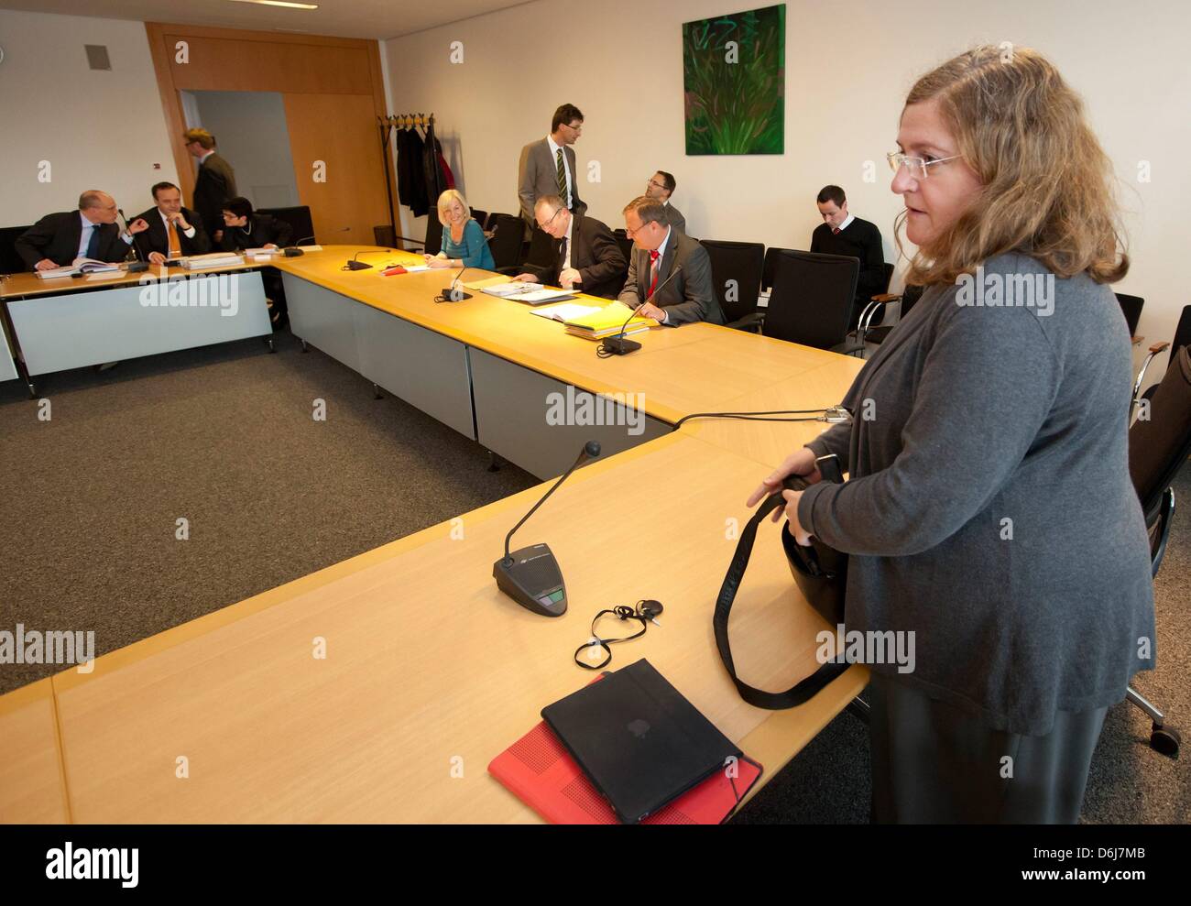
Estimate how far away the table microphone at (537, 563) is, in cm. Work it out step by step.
Edges: (590, 441), (552, 618)
Real size parallel to the image plane: about 33.9 cm
Size in the image = sqrt((590 - 552)^2 + (618 - 441)^2) = 181 px
Focal length: about 710 px
Distance from the camera = focal length * real size / size in the image = 710 * 33.9 / 181 = 133.0 cm
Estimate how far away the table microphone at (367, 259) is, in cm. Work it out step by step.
Edges: (344, 263), (396, 263)
Real size parallel to the image plane: about 37.4 cm
Size in the image = 396 - 344 = 52 px
Distance from the camera = focal length * real size / size in the image = 710 * 37.4 / 52 = 510.7 cm
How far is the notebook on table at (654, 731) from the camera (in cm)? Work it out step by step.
Edges: (595, 680), (682, 797)
Real size parallel to the image plane: about 20.3 cm
Size in the image = sqrt((682 - 595)^2 + (797 - 680)^2) = 146 px
Distance from the camera = focal length * real size / size in the image = 710 * 20.3 / 146 = 98.7 cm
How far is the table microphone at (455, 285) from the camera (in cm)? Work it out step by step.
Edges: (464, 269), (435, 301)
Real size parallel to the image plane: about 23.9 cm
Size in the image = sqrt((464 - 435)^2 + (301 - 269)^2) = 43 px
Distance from the camera = focal length * real size / size in the image = 710 * 23.9 / 43 = 394.6 cm
